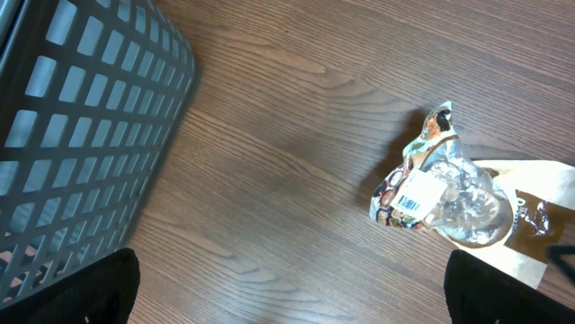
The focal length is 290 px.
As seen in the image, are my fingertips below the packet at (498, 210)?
Yes.

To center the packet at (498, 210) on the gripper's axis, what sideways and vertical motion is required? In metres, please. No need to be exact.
0.25 m to the right and 0.13 m down.

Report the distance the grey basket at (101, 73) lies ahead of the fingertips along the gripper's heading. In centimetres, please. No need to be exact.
Approximately 17 cm.

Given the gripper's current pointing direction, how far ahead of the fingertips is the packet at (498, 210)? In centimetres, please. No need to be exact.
Approximately 21 cm.

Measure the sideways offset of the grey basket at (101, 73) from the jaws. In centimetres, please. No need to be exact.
15 cm to the left.

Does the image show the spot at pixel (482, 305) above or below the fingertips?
Below.

